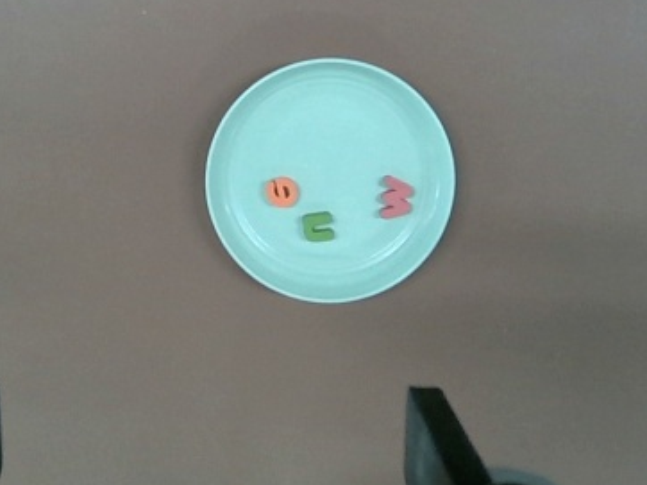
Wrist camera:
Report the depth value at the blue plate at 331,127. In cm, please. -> 56.4 cm
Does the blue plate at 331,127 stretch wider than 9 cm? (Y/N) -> Y
